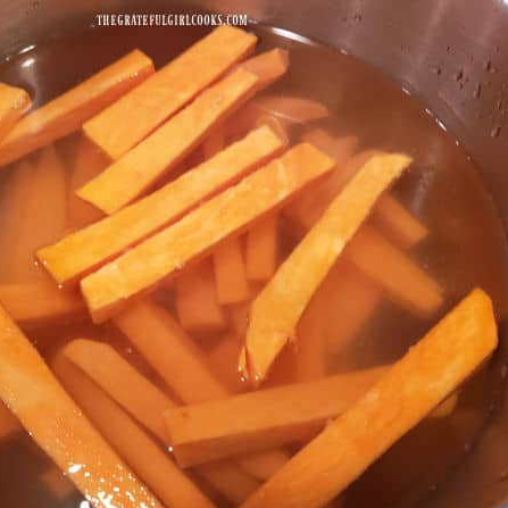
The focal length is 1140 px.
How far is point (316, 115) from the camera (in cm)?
40.7
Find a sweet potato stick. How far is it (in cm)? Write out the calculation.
Pixel: (201, 230)
Endpoints: (88, 305), (322, 152)
Apparent size = √((322 - 88)² + (305 - 152)²) = 280 px
Physical size ≈ 8.5 cm
Depth = focal length × physical size / apparent size = 1140 × 8.5 / 280 = 34.6 cm
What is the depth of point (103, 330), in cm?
35.2
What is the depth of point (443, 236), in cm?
38.4
